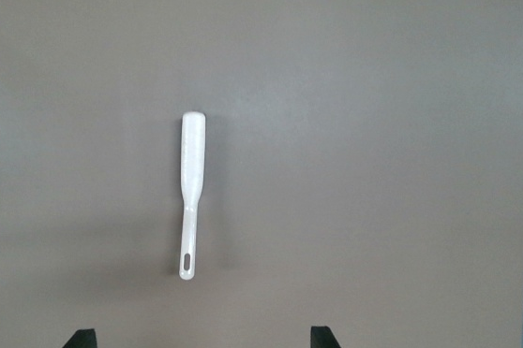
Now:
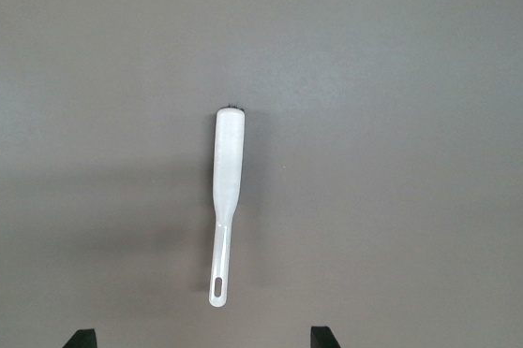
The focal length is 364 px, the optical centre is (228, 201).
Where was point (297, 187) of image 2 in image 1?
[252, 179]
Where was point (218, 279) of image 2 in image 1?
[187, 255]
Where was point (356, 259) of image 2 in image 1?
[305, 240]
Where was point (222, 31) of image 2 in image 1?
[186, 51]
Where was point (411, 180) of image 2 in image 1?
[345, 170]
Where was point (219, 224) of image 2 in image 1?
[187, 208]
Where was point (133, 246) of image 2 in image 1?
[112, 235]
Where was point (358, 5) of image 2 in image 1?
[293, 31]
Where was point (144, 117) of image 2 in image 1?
[122, 122]
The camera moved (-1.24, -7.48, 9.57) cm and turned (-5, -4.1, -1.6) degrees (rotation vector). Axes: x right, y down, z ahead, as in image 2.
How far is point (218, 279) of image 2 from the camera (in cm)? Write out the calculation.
Same point in image 1: (187, 255)
Lens distortion: small
Without the rotation = (187, 255) rotated by (5, 4.1, 1.6) degrees = (212, 222)
Disparity in y = 222 − 279 = -57 px
Pixels from centre = 222 − 201 = 21 px
Depth = (focal length × move down − pixels from centre × move ahead) / disparity = (364 × (-7.48) − 21 × 9.57) / (-57) = (-2722.72 − 200.97) / (-57) = -2923.69 / (-57) = 51.3 cm
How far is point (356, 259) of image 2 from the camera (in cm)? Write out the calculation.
Same point in image 1: (305, 240)
Lens distortion: small
Without the rotation = (305, 240) rotated by (5, 4.1, 1.6) degrees = (331, 211)
Disparity in y = 211 − 259 = -48 px
Pixels from centre = 211 − 201 = 10 px
Depth = (focal length × move down − pixels from centre × move ahead) / disparity = (364 × (-7.48) − 10 × 9.57) / (-48) = (-2722.72 − 95.7) / (-48) = -2818.42 / (-48) = 58.7 cm
